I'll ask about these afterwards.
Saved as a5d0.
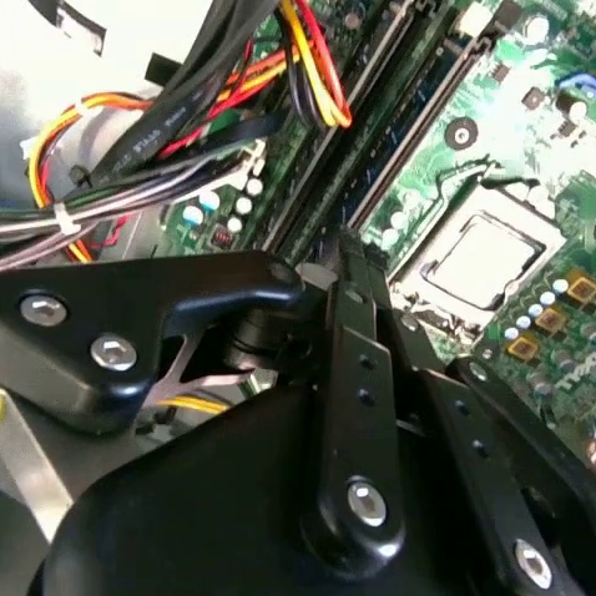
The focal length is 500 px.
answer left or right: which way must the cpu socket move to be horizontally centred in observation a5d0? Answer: left
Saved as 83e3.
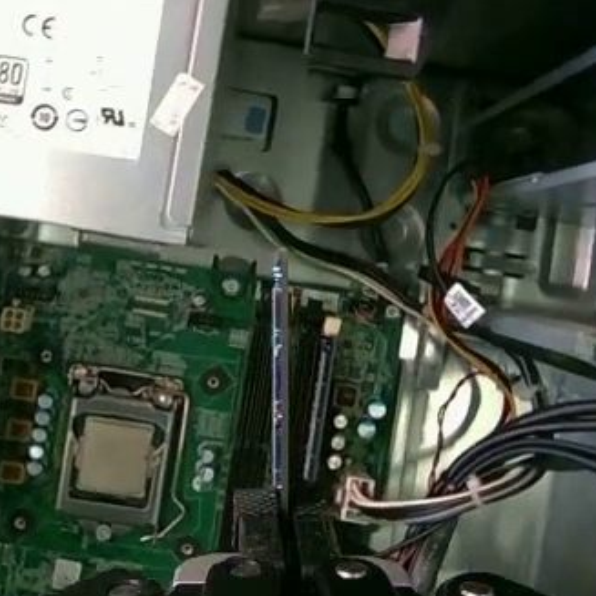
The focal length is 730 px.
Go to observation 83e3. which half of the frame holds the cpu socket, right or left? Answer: left
